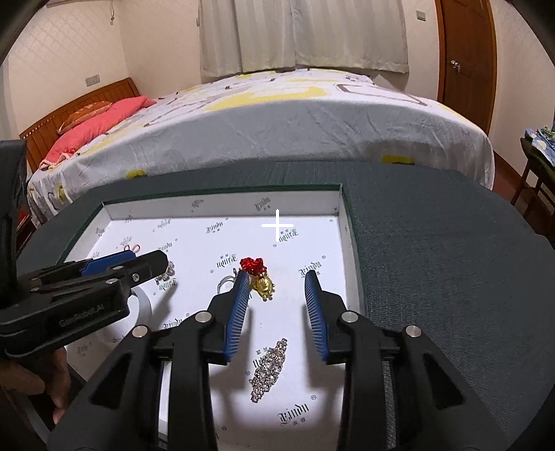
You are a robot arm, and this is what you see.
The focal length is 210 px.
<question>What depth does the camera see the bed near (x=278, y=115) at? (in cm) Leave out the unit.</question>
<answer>33.6</answer>
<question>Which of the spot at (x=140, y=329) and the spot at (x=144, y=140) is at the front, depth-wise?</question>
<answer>spot at (x=140, y=329)</answer>
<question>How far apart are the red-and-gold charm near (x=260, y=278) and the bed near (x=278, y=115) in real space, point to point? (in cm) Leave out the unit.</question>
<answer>29.1</answer>
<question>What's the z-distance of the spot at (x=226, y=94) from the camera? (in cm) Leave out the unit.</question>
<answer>56.1</answer>
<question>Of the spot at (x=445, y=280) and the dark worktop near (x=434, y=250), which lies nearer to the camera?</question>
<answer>spot at (x=445, y=280)</answer>
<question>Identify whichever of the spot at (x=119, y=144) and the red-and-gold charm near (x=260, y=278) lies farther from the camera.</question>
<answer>spot at (x=119, y=144)</answer>
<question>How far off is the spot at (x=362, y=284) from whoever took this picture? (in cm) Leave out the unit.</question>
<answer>11.8</answer>
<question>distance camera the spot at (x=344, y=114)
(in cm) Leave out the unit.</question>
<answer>31.4</answer>
